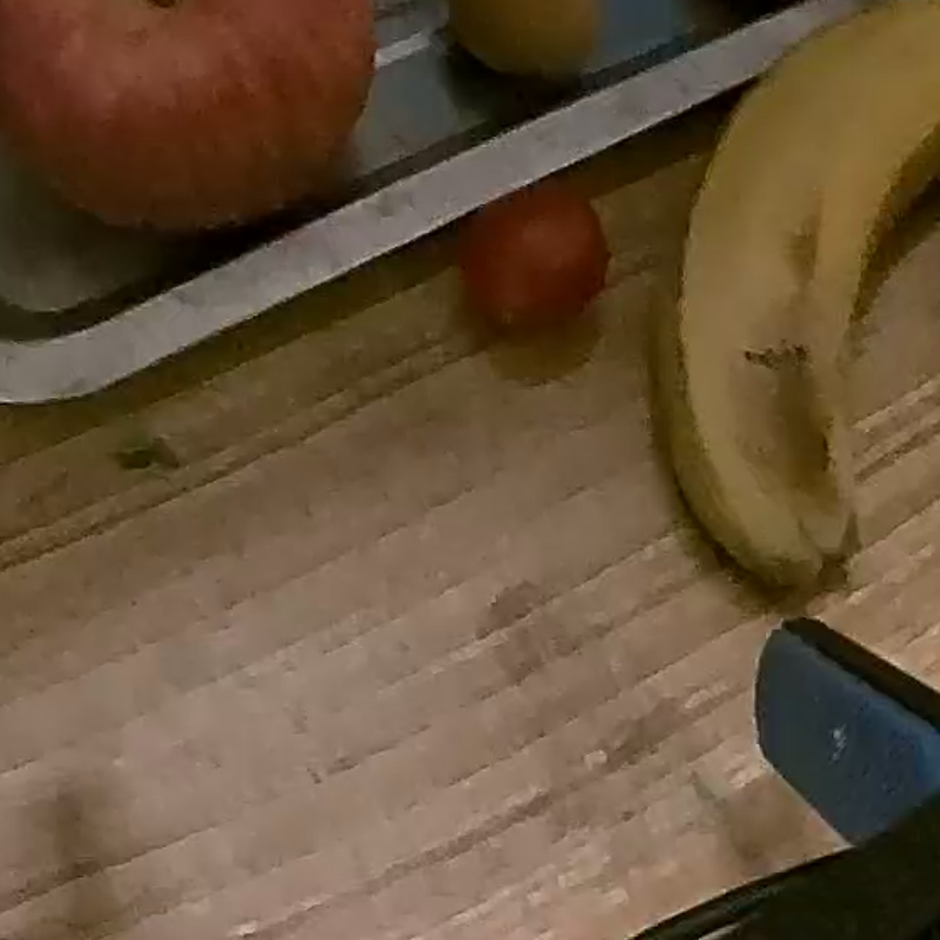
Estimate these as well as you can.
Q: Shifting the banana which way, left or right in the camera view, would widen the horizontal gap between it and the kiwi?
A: right
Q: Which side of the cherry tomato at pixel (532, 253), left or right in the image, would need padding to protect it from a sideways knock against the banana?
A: right
